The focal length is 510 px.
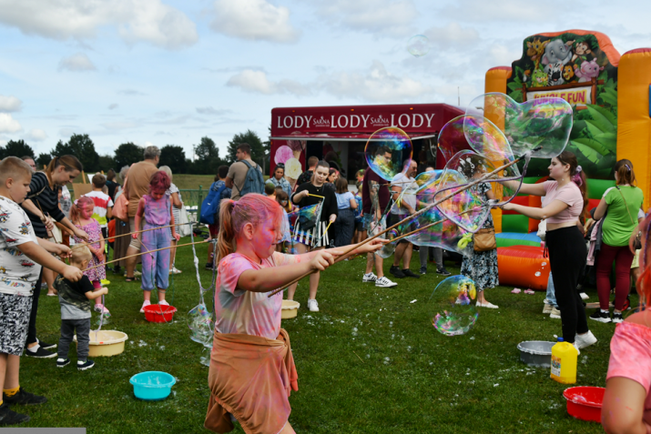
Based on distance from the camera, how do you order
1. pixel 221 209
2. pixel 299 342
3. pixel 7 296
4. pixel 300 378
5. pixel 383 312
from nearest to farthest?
pixel 221 209, pixel 7 296, pixel 300 378, pixel 299 342, pixel 383 312

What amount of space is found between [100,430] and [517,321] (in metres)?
4.60

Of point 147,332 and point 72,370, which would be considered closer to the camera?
point 72,370

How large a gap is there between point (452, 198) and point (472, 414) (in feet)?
5.27

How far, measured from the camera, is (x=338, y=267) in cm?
989

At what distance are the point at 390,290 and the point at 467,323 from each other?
9.00ft

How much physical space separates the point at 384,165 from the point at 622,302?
11.2ft

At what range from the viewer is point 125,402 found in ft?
12.4

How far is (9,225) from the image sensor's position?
3.24m

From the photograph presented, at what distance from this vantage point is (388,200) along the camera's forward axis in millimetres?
8326

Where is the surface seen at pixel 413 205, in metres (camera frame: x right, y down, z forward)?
(1.14, -0.15, 6.59)

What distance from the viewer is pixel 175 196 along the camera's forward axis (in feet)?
21.4

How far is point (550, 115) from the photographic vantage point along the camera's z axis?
3559 mm

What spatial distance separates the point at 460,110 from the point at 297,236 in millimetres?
7636

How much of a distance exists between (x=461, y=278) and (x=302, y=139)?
957 cm

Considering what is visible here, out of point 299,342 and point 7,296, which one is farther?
point 299,342

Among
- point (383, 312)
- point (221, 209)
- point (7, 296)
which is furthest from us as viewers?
point (383, 312)

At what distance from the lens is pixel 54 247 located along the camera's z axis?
3759mm

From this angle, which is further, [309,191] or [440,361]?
[309,191]

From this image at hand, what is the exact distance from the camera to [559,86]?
892cm

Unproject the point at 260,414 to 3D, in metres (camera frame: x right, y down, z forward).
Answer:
(-0.27, 0.82, 2.12)

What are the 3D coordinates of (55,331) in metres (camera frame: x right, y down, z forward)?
(-2.80, 1.19, 5.36)

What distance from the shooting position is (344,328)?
5641 mm
